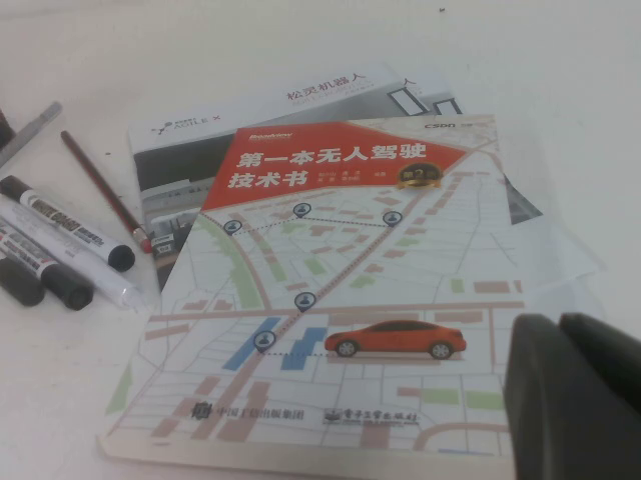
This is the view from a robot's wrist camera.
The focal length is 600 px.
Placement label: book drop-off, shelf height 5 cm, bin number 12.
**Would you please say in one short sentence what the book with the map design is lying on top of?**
It is lying on top of another book or brochure on the table.

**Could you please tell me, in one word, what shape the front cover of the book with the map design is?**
Rectangular

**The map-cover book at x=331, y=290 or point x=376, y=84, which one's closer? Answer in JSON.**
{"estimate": "map-cover book at x=331, y=290"}

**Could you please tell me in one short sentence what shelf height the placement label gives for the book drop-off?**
The label gives a shelf height of 5 cm.

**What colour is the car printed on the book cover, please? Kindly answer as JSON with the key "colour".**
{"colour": "orange"}

